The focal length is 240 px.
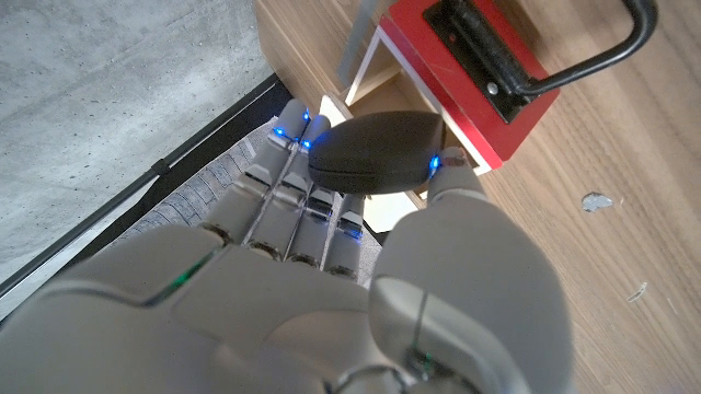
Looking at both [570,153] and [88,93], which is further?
[88,93]

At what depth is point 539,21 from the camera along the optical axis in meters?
0.162

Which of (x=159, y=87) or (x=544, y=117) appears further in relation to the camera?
(x=159, y=87)

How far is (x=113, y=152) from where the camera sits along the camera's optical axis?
1.758ft

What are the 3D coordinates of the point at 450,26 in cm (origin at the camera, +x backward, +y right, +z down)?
(-14.4, 6.2, -9.6)

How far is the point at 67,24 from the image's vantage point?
0.296 m

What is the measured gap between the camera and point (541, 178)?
0.767 ft

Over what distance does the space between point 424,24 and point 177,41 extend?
0.479m

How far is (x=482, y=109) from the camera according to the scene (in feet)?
0.469

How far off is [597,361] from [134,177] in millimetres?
1034

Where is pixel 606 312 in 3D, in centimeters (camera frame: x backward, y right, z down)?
(-27.7, 29.7, 11.5)

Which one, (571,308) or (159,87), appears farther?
(159,87)

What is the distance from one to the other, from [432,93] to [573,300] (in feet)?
1.085

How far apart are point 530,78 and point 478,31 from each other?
40 mm

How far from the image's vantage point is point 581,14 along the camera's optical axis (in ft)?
0.478

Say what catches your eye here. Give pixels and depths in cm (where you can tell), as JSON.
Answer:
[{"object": "drawer", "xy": [466, 81], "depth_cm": 14.4}, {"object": "glasses case", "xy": [377, 152]}, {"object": "black loop handle", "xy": [593, 55]}]

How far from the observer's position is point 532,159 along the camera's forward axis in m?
0.228

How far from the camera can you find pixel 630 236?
20.5 centimetres
